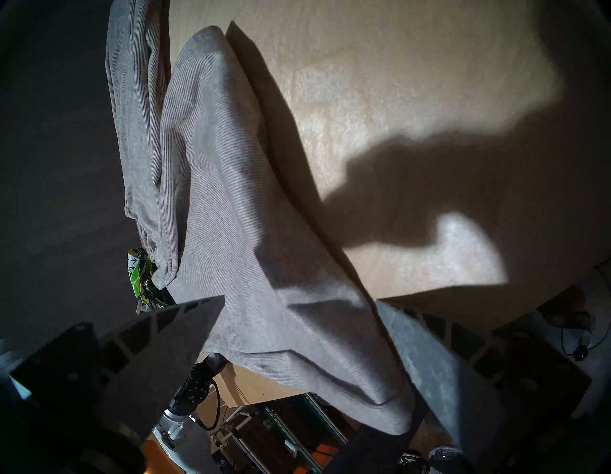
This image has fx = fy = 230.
Between the point at (116, 316) and the point at (437, 363), the lens is nearest to the point at (437, 363).
The estimated depth of the point at (84, 175) from the camera is 88.1 cm.
Relative to the camera, the point at (186, 289) sits at a depth of 36.8 cm.
From the viewpoint of this photo, the point at (405, 81) is 7.3 cm away.
